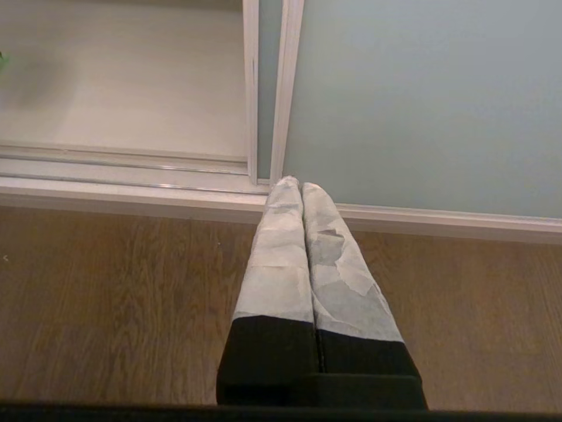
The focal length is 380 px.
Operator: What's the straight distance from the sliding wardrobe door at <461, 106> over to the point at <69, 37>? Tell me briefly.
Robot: Approximately 32.0 inches.
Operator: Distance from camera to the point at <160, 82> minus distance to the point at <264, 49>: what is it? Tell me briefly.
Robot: Approximately 13.9 inches.
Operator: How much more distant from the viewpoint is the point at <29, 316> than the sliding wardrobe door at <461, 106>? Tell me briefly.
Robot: 7.0 inches more distance.
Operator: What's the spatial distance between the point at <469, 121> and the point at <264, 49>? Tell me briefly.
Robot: It comes to 10.5 inches.
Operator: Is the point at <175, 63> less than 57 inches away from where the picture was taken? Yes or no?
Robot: yes
